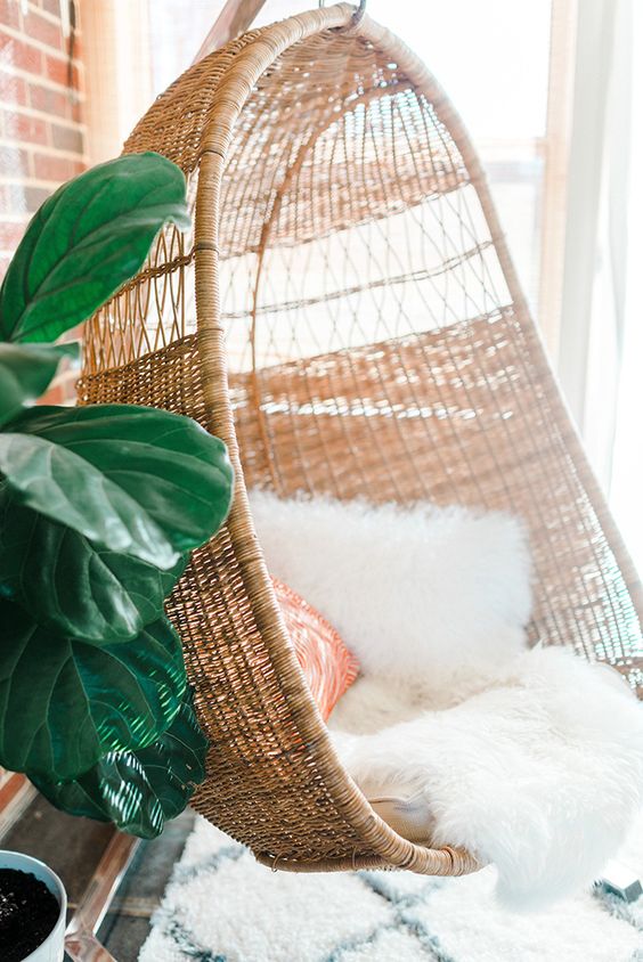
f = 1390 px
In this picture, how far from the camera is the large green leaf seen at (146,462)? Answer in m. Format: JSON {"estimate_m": 1.41}
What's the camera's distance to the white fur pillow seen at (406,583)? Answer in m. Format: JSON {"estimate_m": 2.39}
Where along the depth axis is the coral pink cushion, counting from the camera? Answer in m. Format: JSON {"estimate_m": 2.22}
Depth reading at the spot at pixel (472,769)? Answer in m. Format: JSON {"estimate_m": 1.92}
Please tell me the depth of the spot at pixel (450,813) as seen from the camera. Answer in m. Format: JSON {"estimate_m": 1.84}
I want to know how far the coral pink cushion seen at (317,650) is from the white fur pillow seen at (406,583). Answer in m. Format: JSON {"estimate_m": 0.25}
